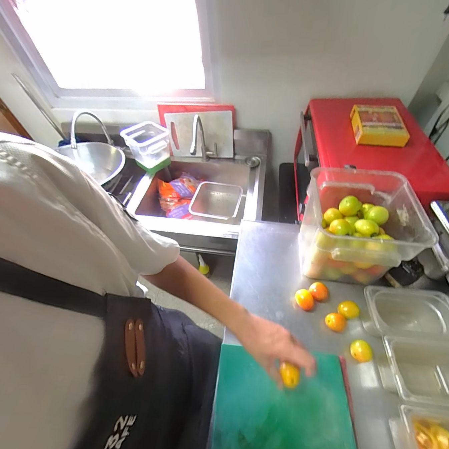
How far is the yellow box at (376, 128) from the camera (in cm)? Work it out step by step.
Opposite edges: (351, 127), (406, 127)
Real span ≈ 18.8 cm
Span in the image = 406 - 351 = 55 px
Focal length ≈ 220 px
Depth = focal length · real span / span in the image = 220 · 18.8 / 55 = 75.2 cm
